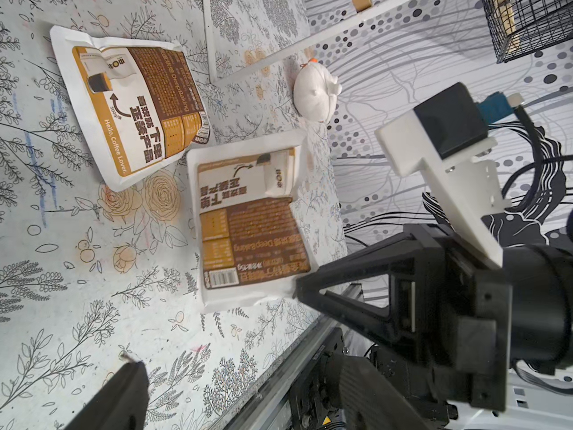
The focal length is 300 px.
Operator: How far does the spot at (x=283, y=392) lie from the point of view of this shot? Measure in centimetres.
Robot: 35.0 cm.
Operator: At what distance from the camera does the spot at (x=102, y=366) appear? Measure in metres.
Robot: 0.170 m.
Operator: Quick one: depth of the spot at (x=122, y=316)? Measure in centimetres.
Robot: Around 18.6 cm.
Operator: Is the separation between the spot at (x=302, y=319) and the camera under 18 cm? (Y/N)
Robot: N.
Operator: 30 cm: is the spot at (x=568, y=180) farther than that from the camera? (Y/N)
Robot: Y.
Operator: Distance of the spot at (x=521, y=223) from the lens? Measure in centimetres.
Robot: About 62.8 cm from the camera.
